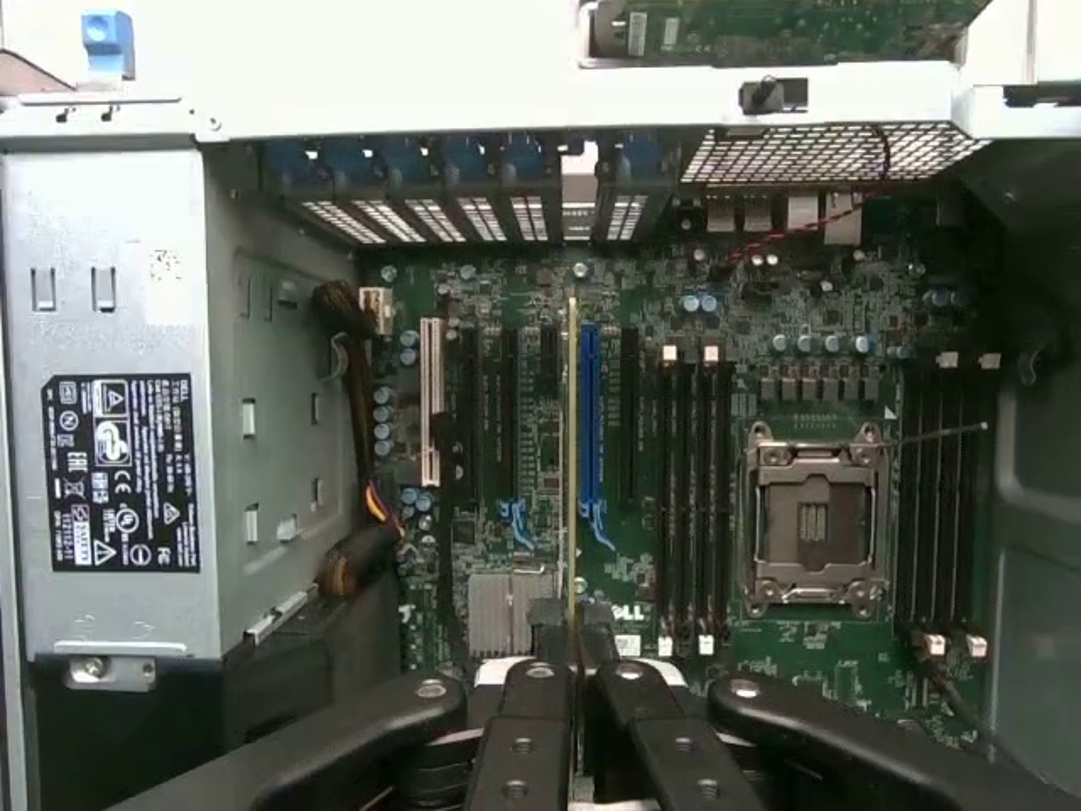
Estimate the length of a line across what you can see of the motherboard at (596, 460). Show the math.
Real size ≈ 31.9 cm
Edge pixels: (375, 453), (989, 474)
Size in pixels = sqrt((989 - 375)^2 + (474 - 453)^2) = 614 px
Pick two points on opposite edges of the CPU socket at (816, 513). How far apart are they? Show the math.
Real size ≈ 8.3 cm
Edge pixels: (815, 601), (818, 442)
Size in pixels = sqrt((818 - 815)^2 + (601 - 442)^2) = 159 px
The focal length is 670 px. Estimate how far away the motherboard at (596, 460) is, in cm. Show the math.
Distance = focal length * real size / size in pixels = 670 * 31.9 / 614 = 34.8 cm
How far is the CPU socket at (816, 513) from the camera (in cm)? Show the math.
Distance = focal length * real size / size in pixels = 670 * 8.3 / 159 = 35.0 cm
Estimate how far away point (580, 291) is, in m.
0.347
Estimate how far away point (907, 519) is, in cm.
34.2
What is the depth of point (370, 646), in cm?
28.9
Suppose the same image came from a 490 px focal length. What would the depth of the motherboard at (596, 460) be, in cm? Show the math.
Distance = focal length * real size / size in pixels = 490 * 31.9 / 614 = 25.5 cm
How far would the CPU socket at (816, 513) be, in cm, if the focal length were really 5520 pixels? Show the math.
Distance = focal length * real size / size in pixels = 5520 * 8.3 / 159 = 288.2 cm
